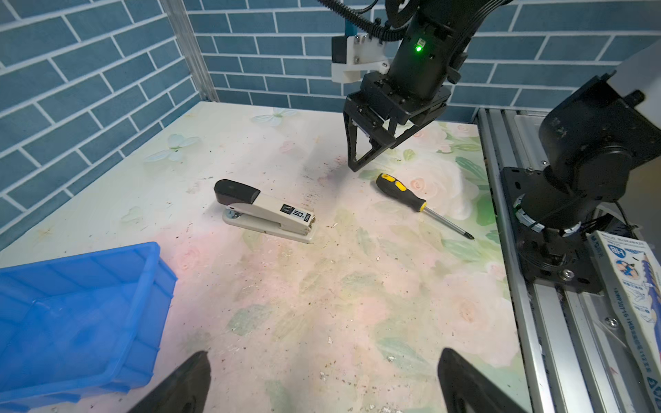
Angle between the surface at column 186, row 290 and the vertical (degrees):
90
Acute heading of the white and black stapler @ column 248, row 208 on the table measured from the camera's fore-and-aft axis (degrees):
70
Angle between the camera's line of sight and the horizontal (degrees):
46
